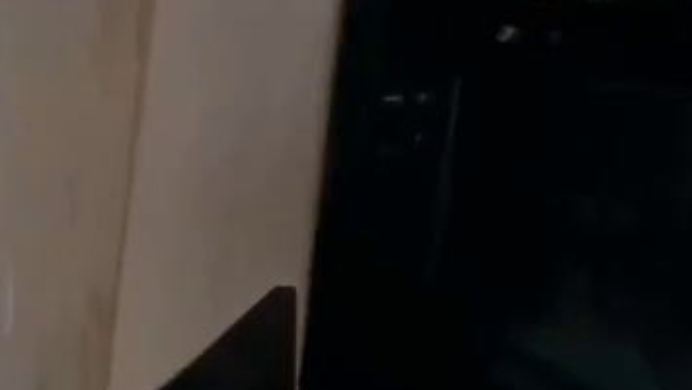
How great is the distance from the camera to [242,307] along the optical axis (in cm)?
14.8

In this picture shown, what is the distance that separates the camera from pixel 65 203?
147 mm

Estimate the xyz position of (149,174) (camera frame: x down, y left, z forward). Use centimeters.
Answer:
(-0.5, 4.6, 14.5)

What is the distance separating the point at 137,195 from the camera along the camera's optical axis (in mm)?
146

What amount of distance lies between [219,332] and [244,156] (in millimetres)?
43

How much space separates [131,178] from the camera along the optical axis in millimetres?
145

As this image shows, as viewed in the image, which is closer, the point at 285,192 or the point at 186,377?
the point at 186,377

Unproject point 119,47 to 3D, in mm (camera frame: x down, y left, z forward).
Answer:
(-33, 52, 141)

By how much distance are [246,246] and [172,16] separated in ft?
0.179

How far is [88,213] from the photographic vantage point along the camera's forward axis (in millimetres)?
147

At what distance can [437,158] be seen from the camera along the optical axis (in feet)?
0.441

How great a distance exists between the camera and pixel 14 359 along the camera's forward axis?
15.3 cm

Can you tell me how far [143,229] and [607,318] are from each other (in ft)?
0.349

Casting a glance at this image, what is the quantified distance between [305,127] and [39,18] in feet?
0.217

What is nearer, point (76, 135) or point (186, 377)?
point (186, 377)

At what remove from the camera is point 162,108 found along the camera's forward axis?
0.468 feet

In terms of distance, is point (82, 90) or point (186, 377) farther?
point (82, 90)

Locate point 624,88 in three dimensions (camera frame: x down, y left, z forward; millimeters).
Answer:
(-21, -56, 132)

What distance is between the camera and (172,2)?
0.139m

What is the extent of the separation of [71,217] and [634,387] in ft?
0.441
